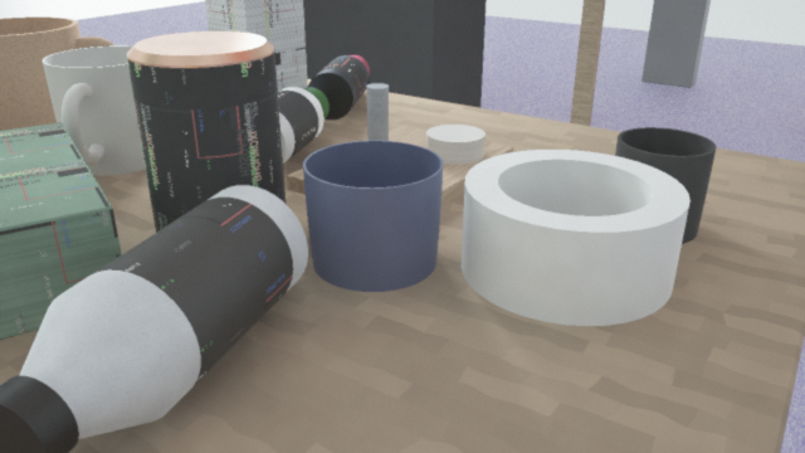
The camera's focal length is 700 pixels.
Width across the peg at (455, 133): 1.6 inches
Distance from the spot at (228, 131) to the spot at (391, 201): 3.6 inches
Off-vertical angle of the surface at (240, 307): 4 deg
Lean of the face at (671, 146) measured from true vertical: 0 deg
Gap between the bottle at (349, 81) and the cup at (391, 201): 8.9 inches
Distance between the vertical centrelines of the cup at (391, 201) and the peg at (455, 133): 6.0 inches
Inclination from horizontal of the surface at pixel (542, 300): 90 deg
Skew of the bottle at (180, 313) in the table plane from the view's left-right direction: 70 deg
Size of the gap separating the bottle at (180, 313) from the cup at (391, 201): 0.7 inches
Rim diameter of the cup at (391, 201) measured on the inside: 2.7 inches
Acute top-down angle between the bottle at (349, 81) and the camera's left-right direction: 82 deg
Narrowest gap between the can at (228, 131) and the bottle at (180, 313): 0.8 inches
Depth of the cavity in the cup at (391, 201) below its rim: 2.0 inches
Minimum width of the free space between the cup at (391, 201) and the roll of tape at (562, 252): 0.4 inches
